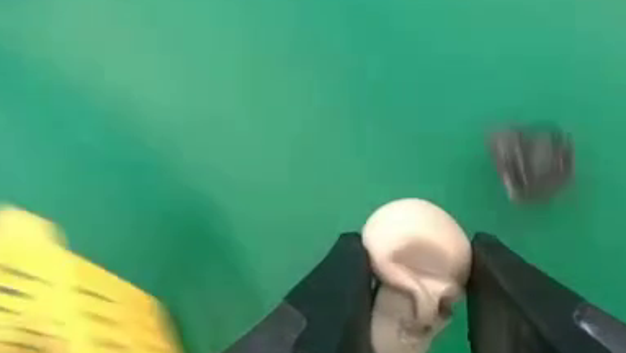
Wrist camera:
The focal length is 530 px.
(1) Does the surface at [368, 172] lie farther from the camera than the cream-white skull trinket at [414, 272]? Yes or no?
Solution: yes
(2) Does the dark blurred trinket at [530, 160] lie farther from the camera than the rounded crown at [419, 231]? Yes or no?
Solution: yes
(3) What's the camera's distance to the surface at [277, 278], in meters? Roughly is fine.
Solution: 0.15 meters
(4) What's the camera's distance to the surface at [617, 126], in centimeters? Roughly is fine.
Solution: 13 centimeters
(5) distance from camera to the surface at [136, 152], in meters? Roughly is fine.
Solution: 0.18 meters
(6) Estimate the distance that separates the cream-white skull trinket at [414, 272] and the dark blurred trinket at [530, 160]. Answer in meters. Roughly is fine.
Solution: 0.05 meters
